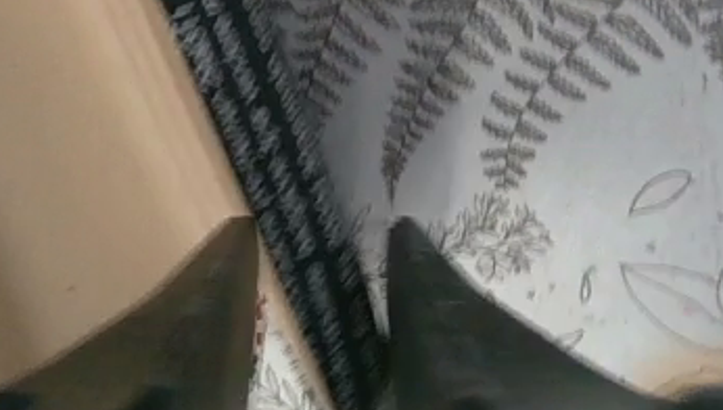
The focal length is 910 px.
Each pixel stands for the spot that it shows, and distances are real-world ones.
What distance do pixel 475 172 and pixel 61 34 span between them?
3.18 inches

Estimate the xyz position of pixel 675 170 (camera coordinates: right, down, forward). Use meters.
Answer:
(0.055, -0.006, 0.162)

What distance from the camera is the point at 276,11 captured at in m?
0.172

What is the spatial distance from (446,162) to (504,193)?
13mm

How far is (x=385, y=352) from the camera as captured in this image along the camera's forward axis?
5.29 inches

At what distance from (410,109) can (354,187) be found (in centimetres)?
2.1

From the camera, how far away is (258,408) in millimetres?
217

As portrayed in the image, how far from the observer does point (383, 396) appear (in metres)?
0.136

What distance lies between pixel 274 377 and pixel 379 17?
9.0cm

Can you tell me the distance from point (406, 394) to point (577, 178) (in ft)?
0.247

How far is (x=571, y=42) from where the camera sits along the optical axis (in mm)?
158

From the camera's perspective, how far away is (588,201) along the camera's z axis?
0.170 meters

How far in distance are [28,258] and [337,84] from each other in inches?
2.59

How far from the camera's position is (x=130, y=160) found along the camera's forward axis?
0.165 meters

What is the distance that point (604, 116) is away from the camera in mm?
162

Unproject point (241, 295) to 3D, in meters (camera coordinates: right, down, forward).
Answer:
(-0.016, 0.012, 0.120)

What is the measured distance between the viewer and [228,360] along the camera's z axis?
4.17 inches

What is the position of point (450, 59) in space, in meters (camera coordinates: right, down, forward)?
(0.016, -0.027, 0.166)
